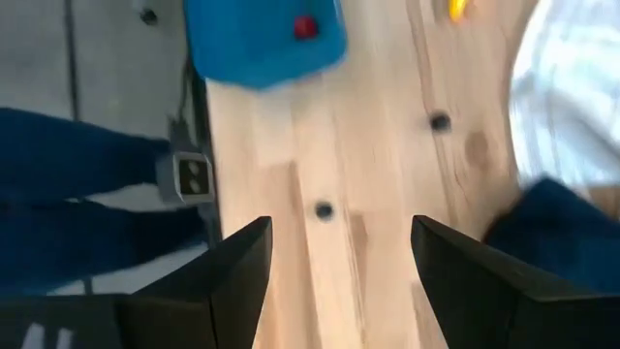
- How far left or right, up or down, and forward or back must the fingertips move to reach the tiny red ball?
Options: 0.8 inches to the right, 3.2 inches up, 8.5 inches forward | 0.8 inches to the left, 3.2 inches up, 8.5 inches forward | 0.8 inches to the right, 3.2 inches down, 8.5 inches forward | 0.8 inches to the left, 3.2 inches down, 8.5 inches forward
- 0.8 inches to the left, 3.2 inches up, 8.5 inches forward
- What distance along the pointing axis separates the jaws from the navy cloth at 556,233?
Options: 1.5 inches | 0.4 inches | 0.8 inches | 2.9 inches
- 2.9 inches
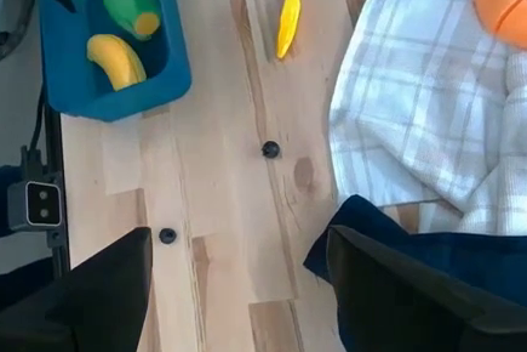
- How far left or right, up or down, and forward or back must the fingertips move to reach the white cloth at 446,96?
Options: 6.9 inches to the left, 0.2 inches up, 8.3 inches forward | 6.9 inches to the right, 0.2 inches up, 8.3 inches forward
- 6.9 inches to the right, 0.2 inches up, 8.3 inches forward
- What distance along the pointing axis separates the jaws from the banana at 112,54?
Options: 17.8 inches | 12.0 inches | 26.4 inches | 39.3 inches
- 12.0 inches
